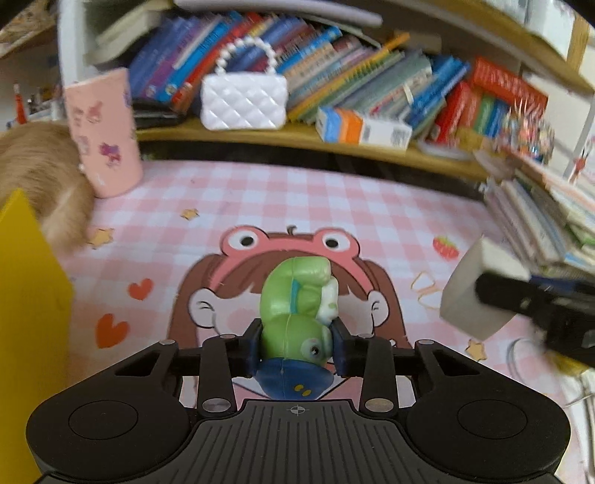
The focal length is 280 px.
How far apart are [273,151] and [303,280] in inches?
13.08

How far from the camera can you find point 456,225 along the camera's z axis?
349mm

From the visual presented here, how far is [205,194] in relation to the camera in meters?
0.323

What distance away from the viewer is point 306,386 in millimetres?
115

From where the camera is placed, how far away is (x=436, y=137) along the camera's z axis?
1.410 ft

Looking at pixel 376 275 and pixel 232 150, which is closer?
pixel 376 275

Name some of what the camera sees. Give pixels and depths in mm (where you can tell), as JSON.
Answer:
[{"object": "cube", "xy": [472, 294], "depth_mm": 130}, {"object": "pink checked mat", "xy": [298, 197], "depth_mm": 339}, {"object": "yellow-edged cardboard box", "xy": [30, 298]}]

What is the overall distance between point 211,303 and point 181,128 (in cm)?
30.8

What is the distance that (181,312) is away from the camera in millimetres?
208

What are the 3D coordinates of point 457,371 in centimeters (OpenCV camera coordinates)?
(5.2, 3.8, 7.5)

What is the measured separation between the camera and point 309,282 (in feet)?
0.448

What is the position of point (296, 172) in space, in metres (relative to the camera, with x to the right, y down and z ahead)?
(-0.004, -0.118, 0.382)

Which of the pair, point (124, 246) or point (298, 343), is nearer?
point (298, 343)

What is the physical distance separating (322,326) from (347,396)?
0.281ft

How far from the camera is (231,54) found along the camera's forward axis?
0.317 m

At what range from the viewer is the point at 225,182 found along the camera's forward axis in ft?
1.133

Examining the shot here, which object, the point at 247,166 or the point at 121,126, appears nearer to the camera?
the point at 121,126

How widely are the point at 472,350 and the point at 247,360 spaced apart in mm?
215
